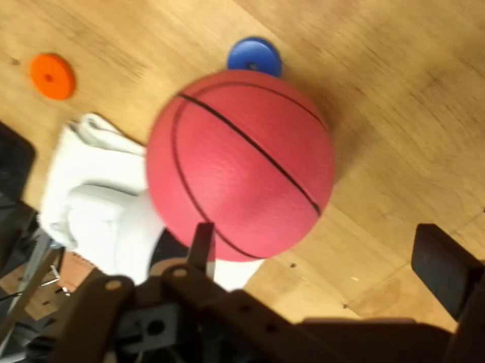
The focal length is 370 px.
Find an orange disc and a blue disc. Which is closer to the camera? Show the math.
Orange disc: at (53, 77), depth ~ 29.5 cm
Blue disc: at (255, 55), depth ~ 24.5 cm
Depths: 24.5 < 29.5
Answer: blue disc
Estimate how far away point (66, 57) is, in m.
0.29
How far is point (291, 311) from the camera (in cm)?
37.3
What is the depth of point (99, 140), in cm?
31.4
